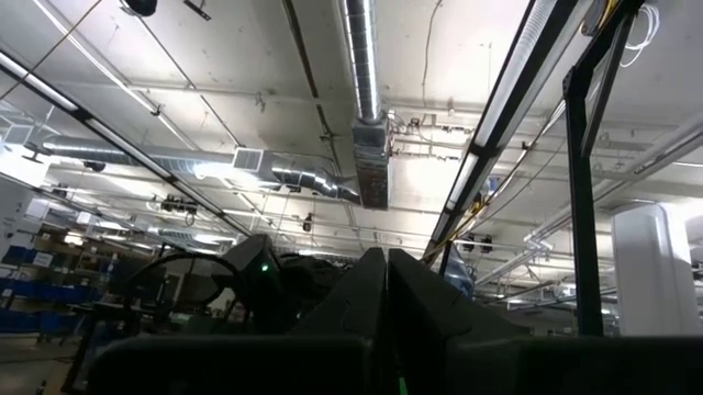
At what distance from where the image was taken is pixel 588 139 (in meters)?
0.703

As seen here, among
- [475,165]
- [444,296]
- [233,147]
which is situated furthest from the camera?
[233,147]

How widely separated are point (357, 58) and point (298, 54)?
0.510 m

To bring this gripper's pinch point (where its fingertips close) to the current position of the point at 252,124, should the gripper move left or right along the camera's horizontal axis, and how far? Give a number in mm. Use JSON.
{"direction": "left", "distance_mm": 775}

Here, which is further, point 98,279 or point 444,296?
point 98,279

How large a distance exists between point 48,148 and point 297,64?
120.78 inches

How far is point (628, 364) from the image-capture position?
35 millimetres

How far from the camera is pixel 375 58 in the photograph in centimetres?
160.4

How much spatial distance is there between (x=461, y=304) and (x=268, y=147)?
2957 millimetres

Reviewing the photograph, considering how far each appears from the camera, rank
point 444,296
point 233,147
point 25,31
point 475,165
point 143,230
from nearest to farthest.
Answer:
point 444,296 < point 475,165 < point 25,31 < point 233,147 < point 143,230

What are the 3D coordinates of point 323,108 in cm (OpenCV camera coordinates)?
(-20.1, -60.8, 233.6)

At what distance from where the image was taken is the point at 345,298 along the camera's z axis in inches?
2.74

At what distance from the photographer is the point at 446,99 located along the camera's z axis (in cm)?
202.7

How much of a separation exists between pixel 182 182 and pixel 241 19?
2.340 meters

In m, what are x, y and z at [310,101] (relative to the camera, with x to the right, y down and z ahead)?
(-0.282, -0.639, 2.290)

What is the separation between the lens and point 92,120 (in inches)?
99.92

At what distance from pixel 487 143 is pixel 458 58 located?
22.88 inches

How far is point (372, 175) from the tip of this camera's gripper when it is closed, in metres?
2.424

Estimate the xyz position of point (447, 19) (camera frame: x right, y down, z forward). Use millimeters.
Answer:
(421, -818, 1592)

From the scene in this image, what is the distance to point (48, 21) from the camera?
2089 millimetres

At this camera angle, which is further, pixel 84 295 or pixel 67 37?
pixel 84 295

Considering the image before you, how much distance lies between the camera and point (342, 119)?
94.63 inches

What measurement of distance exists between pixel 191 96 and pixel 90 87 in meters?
0.836

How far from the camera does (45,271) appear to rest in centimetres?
397.8

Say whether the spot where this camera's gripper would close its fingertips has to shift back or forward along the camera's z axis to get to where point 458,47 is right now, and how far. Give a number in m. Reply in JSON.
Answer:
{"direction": "forward", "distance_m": 1.601}

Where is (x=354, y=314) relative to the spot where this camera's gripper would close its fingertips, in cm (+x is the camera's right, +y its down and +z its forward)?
(-1.0, 0.1, -4.6)
